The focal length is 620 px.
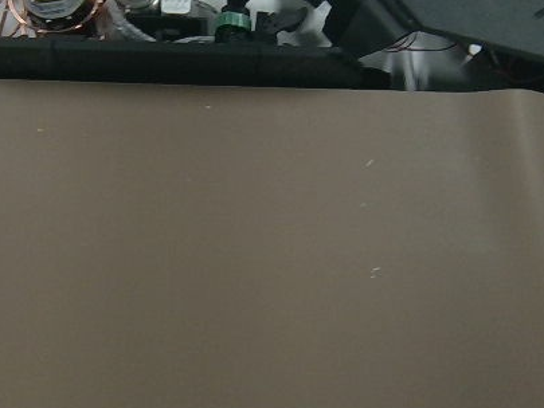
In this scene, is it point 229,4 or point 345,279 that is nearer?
point 345,279

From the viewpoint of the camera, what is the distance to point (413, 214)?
59.6 cm

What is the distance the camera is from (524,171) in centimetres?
62.3

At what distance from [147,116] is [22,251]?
0.169 m

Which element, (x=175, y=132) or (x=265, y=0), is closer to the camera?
(x=175, y=132)

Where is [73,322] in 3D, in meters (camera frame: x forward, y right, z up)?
(0.526, -0.170, -0.102)

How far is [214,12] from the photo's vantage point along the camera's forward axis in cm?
70.5

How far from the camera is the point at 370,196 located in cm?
59.5

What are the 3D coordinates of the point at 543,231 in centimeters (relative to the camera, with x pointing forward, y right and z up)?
(60.9, 25.6, -2.6)

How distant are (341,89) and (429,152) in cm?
10.5

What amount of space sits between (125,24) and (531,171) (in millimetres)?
436

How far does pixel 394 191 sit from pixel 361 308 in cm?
11.6

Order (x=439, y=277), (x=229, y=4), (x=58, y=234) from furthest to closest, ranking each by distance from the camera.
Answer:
1. (x=229, y=4)
2. (x=439, y=277)
3. (x=58, y=234)

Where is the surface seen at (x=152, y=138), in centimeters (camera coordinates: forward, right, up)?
(58.1, -11.2, 6.1)

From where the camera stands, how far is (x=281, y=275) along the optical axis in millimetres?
562

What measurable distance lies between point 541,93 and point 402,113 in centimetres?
15.0

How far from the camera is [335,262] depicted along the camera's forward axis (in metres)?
0.573

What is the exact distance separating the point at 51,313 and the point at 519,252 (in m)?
0.428

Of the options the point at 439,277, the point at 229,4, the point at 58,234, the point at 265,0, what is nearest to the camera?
the point at 58,234

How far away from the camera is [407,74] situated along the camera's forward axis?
0.707 metres

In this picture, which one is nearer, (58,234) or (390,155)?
(58,234)

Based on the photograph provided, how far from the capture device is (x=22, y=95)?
57.5 cm

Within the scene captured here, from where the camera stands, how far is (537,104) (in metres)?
0.646
